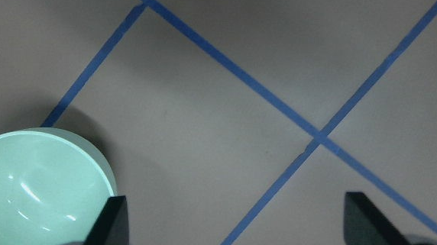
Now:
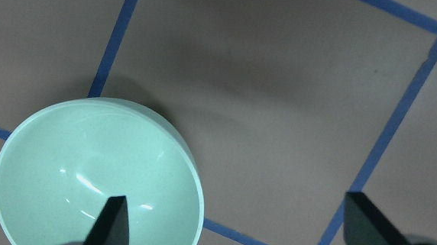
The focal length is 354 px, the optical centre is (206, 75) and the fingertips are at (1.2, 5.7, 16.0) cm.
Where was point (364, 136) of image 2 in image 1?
[247, 197]
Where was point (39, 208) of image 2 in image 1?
out of view
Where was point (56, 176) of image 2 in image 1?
[5, 180]
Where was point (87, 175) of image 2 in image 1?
[29, 183]
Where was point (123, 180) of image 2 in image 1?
[57, 192]
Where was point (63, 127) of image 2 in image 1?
[17, 145]
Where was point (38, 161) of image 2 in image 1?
out of view
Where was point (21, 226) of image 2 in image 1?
out of view
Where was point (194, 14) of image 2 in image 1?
[144, 81]
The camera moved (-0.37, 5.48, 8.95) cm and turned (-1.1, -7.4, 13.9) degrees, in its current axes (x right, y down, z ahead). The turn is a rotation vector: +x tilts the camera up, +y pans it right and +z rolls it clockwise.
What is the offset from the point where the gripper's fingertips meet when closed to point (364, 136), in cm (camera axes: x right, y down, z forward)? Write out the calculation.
Match in image 1: (247, 197)
Lens distortion: small
Corrected for the turn = (247, 197) rotated by (1.1, 7.4, -13.9) degrees = (322, 174)
Disparity in x = 322 - 364 = -42 px
Pixels from centre = 322 - 206 = 116 px
Depth = (focal length * move right - pixels from centre * move ahead) / disparity = (354 * (-0.37) - 116 * 8.95) / (-42) = (-130.98 - 1038.2) / (-42) = -1169.18 / (-42) = 27.8 cm
Right of the camera = (x - centre x) * depth / focal length = (364 - 206) * 27.8 / 354 = 12.4 cm
Down from the camera = (y - centre y) * depth / focal length = (136 - 75) * 27.8 / 354 = 4.8 cm
From the fingertips = (right, down, depth) - fingertips = (12.4, 4.8, 27.8) - (1.2, 5.7, 16.0) = (11.2, -0.9, 11.8) cm
Between the fingers? no
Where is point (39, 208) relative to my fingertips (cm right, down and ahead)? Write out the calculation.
Match in image 1: out of view, so can't triangulate
Estimated depth ~ 27.2 cm
Right of the camera = (x - centre x) * depth / focal length = (39 - 206) * 27.2 / 354 = -12.8 cm
Down from the camera = (y - centre y) * depth / focal length = (208 - 75) * 27.2 / 354 = 10.2 cm
From the fingertips = (right, down, depth) - fingertips = (-12.8, 10.2, 27.2) - (1.2, 5.7, 16.0) = (-14.0, 4.5, 11.2) cm
Between the fingers? no
